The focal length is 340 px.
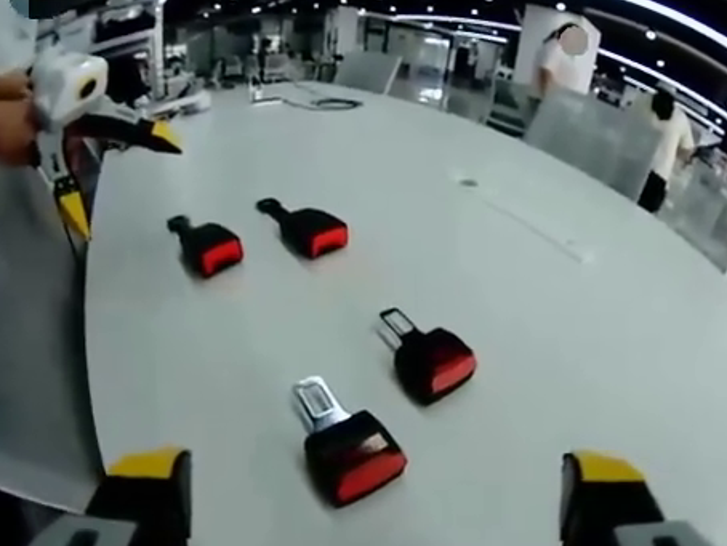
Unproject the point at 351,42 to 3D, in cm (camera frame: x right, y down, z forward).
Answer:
(-19.8, -414.0, 503.2)

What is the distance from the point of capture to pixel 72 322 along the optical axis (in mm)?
266

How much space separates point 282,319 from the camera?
0.939 ft

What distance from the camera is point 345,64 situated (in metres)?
1.764

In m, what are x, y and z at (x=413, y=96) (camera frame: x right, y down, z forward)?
(0.780, -2.766, 4.749)

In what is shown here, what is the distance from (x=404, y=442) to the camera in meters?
0.207

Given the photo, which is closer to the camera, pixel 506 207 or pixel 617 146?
pixel 506 207

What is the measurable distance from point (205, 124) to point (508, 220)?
0.872 meters

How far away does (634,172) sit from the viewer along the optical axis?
746 mm

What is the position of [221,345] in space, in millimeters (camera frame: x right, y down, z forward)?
(-117, 57, 257)

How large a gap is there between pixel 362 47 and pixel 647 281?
6188 mm

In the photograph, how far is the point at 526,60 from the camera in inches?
149.34

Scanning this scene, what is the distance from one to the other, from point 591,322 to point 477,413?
0.675 feet

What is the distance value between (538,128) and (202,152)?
1.029 m

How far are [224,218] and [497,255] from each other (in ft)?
1.157

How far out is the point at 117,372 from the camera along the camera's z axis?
8.64 inches

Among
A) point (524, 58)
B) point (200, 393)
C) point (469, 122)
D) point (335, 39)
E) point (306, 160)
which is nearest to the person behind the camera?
point (200, 393)

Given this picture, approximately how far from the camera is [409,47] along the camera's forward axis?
4985mm

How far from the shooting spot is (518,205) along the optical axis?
0.543m

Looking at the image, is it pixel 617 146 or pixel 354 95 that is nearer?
pixel 617 146

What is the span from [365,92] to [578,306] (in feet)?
4.749

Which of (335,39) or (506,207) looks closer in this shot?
(506,207)

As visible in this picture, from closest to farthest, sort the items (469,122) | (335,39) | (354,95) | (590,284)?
1. (590,284)
2. (469,122)
3. (354,95)
4. (335,39)
